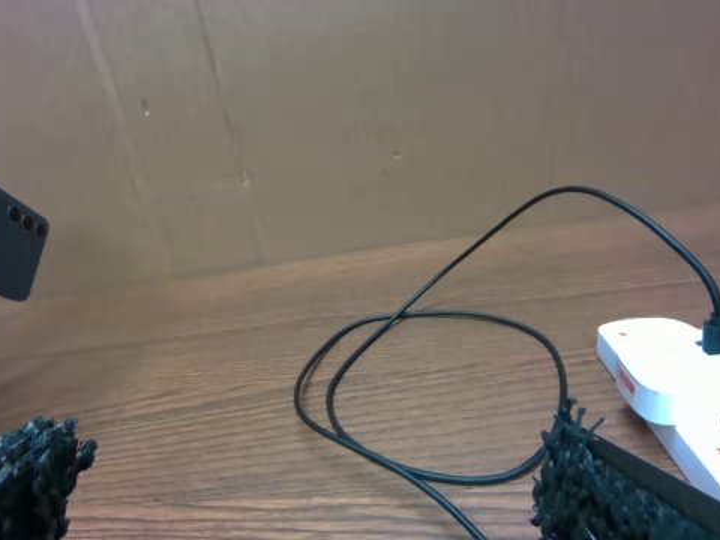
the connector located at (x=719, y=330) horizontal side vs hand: right
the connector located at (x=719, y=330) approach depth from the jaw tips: 6.2 inches
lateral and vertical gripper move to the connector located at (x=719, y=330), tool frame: 8.8 inches to the right, then 2.8 inches down
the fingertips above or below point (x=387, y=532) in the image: above
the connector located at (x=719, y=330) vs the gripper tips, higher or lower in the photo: higher
